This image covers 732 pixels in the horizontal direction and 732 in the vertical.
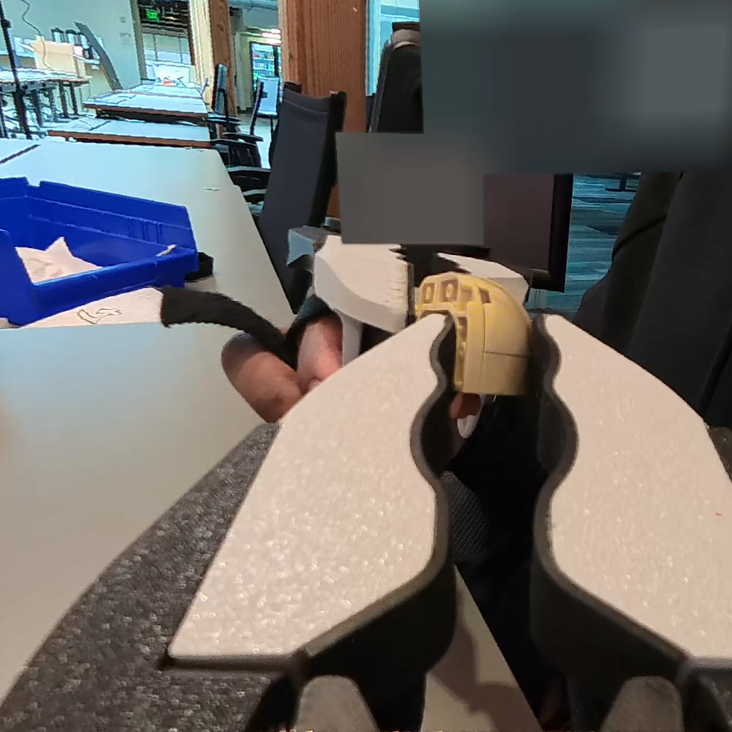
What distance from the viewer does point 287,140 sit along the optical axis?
106.9 centimetres

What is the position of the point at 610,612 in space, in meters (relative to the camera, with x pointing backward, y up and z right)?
(-0.062, -0.027, 0.027)

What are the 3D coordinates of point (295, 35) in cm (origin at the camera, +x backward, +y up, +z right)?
(-146.9, 75.5, -13.5)

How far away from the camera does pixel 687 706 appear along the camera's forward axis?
0.184 feet

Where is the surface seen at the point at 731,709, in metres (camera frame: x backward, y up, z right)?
(-0.051, -0.033, 0.035)

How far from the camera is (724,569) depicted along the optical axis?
0.064 metres

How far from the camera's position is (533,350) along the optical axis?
0.126m

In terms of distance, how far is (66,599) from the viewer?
0.813 ft

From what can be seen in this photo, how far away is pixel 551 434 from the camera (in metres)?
0.099

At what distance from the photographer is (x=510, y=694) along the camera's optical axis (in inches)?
7.56

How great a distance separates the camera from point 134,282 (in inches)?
29.82

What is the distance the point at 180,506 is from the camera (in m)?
0.087
